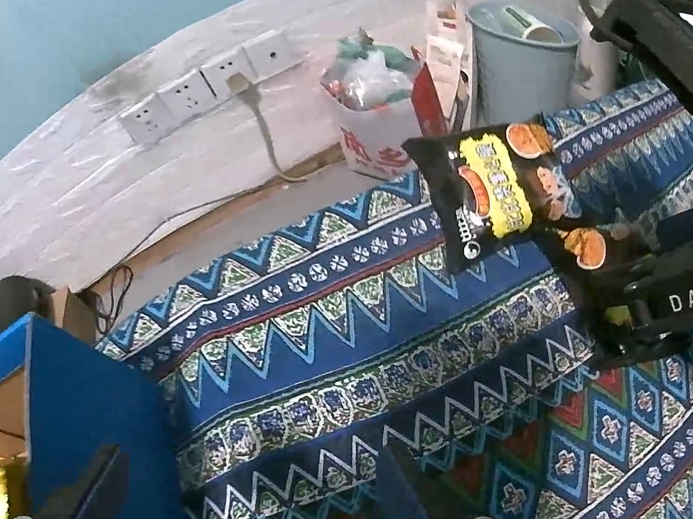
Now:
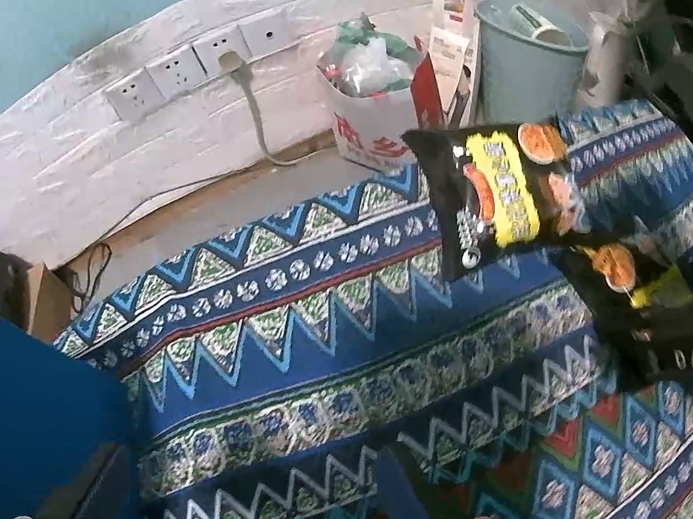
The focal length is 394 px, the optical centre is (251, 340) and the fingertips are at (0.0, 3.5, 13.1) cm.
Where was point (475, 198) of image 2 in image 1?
[471, 196]
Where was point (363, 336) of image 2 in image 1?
[379, 328]
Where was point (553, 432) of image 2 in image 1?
[560, 404]
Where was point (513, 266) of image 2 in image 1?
[512, 255]
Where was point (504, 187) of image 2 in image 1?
[497, 183]
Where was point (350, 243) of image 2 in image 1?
[362, 245]
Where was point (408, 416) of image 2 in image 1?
[424, 397]
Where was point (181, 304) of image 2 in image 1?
[212, 309]
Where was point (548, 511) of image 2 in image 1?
[561, 478]
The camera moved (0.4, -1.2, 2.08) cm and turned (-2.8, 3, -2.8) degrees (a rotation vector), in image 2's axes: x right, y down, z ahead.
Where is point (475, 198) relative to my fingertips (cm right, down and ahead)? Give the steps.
In image 1: (471, 196)
Lens distortion: too large to triangulate
Estimated depth ≈ 17.2 cm
Right of the camera ≈ 11.7 cm
Down from the camera ≈ -7.5 cm
Offset = (right, down, depth) − fingertips = (11.7, -7.5, 17.2) − (0.0, 3.5, 13.1) = (11.7, -11.0, 4.1) cm
Between the fingers? no
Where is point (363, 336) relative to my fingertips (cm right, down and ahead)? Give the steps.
In image 1: (379, 328)
Lens distortion: small
Corrected for the turn = (379, 328) rotated by (2.8, -3, 2.8) degrees = (358, 315)
Shift in y = 315 − 336 = -21 px
Pixels from centre = 315 − 340 = -25 px
Depth = (focal length × move down − pixels from centre × move ahead) ÷ shift = (394 × (-1.2) − (-25) × 2.08) ÷ (-21) = (-472.8 − (-52)) ÷ (-21) = -420.8 ÷ (-21) = 20.0 cm
Right of the camera ≈ 5.9 cm
Down from the camera ≈ -0.2 cm
Offset = (right, down, depth) − fingertips = (5.9, -0.2, 20.0) − (0.0, 3.5, 13.1) = (5.9, -3.7, 6.9) cm
Between the fingers? no
